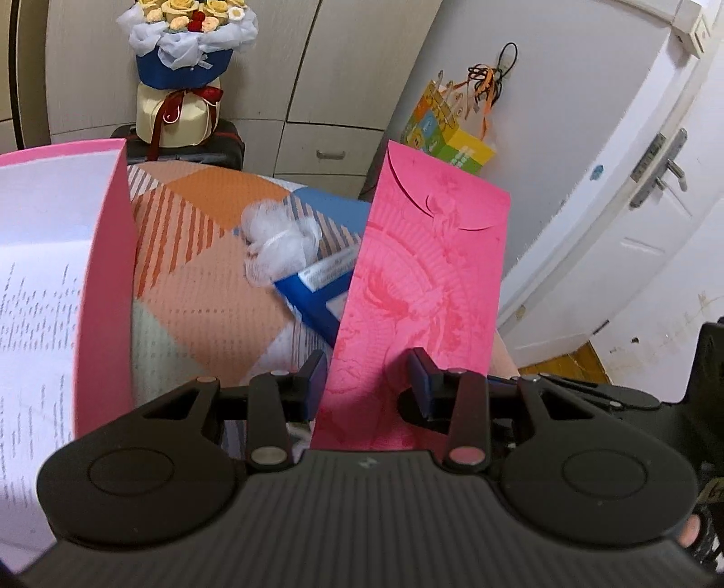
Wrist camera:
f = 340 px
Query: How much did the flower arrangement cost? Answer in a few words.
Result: Can't tell from the photo.
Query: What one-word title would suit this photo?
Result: Gripping
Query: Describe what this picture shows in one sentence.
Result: A black gripper is at a bright pink envelope over a patterned bedspread, with a white fluffy ball and a blue packet nearby, a flower arrangement by the cabinets and a white door to the right.
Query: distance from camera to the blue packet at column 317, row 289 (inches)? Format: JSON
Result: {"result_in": 10.3}
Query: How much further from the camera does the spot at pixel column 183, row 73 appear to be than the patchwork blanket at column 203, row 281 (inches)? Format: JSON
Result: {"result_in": 6.9}
